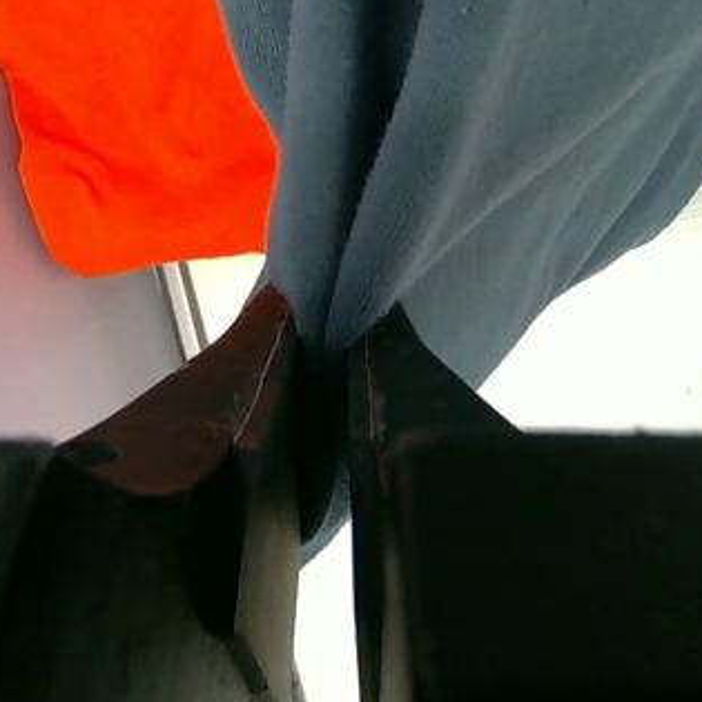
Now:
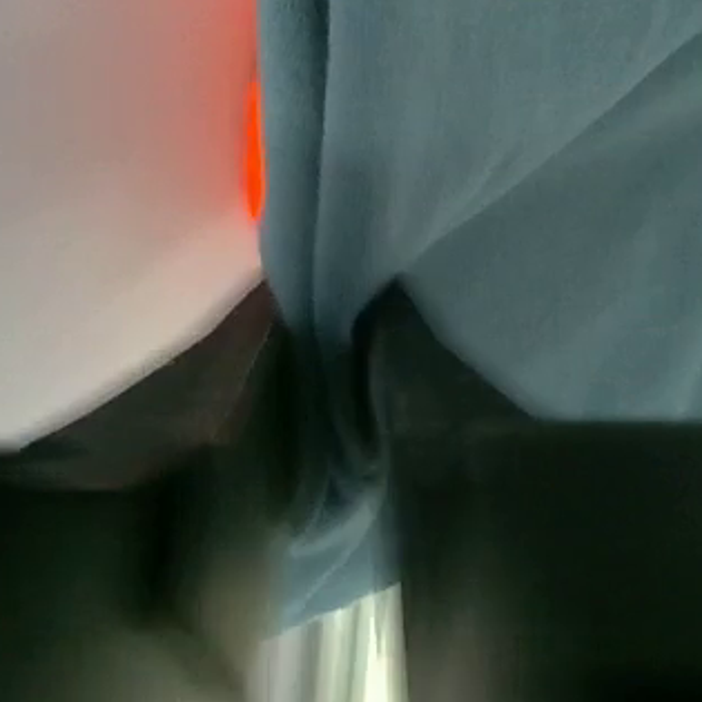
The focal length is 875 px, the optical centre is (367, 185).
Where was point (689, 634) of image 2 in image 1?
on the gripper
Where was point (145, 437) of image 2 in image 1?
on the gripper
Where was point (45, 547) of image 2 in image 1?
on the gripper
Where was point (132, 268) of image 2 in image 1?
out of view
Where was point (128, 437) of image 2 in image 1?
on the gripper
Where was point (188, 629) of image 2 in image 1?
on the gripper
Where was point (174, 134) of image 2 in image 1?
out of view
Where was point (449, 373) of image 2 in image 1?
on the gripper
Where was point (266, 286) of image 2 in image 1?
on the gripper
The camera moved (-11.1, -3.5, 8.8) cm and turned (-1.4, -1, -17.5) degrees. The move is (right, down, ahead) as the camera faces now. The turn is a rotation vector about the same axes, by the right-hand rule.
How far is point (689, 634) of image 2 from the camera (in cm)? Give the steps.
Same point in image 1: it moves with the camera, so can't triangulate
Depth ≈ 2.9 cm
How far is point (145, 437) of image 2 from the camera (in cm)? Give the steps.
Same point in image 1: it moves with the camera, so can't triangulate
Depth ≈ 7.7 cm
